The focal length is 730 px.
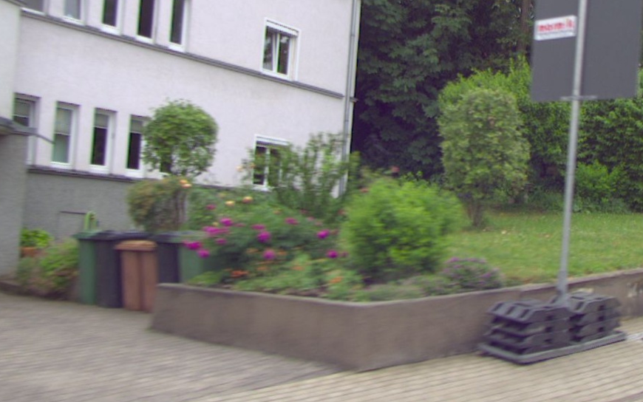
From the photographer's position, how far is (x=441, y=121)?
41.6ft

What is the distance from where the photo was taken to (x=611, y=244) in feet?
32.8

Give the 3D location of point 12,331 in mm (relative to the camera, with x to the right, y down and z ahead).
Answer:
(-3236, 1334, 8272)

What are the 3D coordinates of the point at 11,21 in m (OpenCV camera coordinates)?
(-5.64, -3.19, 14.41)

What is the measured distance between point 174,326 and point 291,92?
12.5m

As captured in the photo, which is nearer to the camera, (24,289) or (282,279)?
(282,279)

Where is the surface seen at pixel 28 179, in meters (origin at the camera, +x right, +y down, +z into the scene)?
(-5.72, -0.41, 15.41)

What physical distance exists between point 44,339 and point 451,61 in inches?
674

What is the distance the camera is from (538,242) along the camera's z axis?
10.0 m

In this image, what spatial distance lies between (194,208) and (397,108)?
40.3 ft

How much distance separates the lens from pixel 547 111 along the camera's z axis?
49.1 ft

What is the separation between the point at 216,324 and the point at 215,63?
11668 mm

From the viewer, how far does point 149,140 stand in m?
14.0

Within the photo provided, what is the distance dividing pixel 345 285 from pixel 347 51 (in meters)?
15.0

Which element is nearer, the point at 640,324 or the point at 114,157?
the point at 640,324

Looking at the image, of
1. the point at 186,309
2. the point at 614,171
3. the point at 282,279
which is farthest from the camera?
the point at 614,171

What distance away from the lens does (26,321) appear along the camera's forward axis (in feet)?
29.6

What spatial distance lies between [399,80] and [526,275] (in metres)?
14.4

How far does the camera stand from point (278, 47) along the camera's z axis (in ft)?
64.7

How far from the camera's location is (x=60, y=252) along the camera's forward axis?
457 inches

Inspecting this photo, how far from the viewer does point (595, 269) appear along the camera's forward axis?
27.6 feet

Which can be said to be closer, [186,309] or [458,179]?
[186,309]

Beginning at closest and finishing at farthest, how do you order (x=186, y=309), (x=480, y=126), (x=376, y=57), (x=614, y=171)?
(x=186, y=309) → (x=480, y=126) → (x=614, y=171) → (x=376, y=57)
